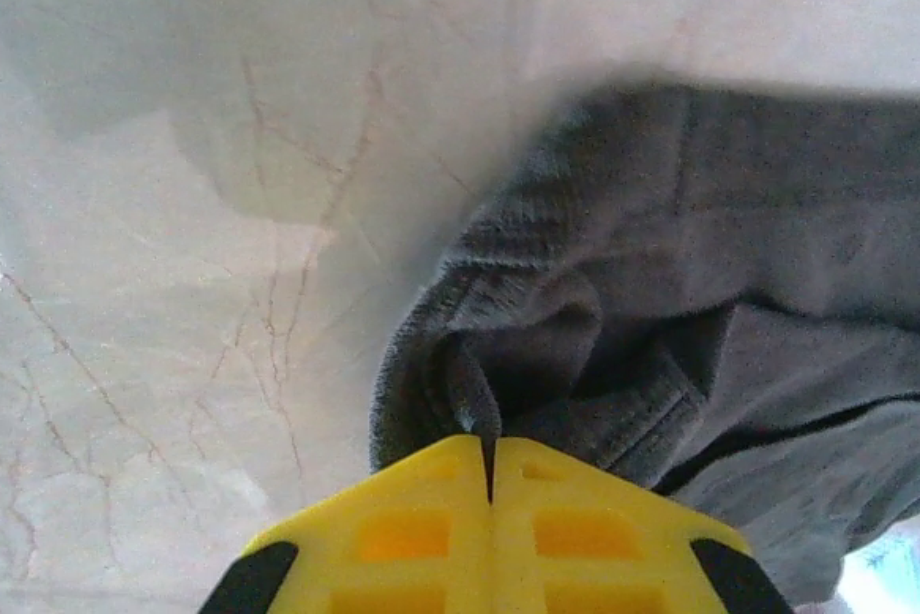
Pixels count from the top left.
What two moves in the plane normal to the approach direction would put the TCP in line with the cloth at (x=723, y=294), in millimetres? Answer: 50 right, 4 up
How far does the camera sit from the cloth at (x=723, y=294), in millimetres? Leave out the unit. Answer: 131
